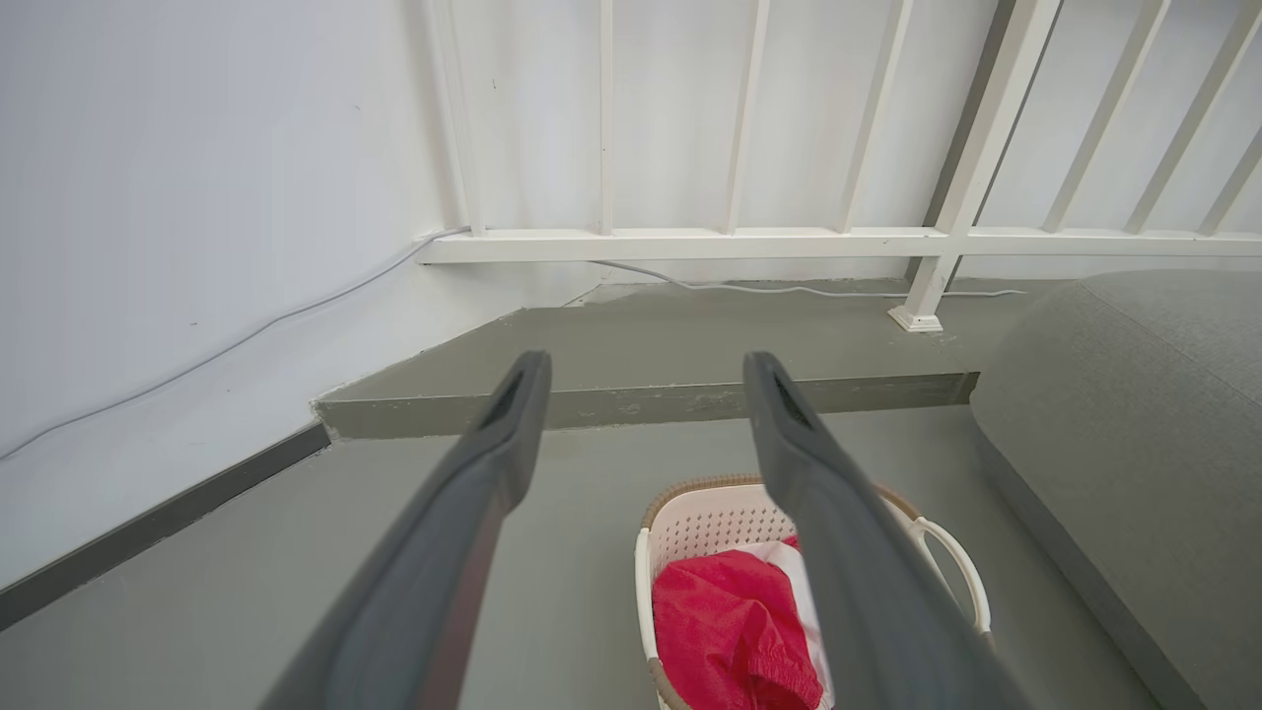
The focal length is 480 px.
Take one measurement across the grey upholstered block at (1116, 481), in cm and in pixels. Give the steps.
Physical size ≈ 39.5 cm
Opposite edges: (1116, 274), (1116, 640)
Apparent size = 640 - 274 = 366 px
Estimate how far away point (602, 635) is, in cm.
51.5
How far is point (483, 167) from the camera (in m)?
0.74
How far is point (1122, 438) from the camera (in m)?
0.45
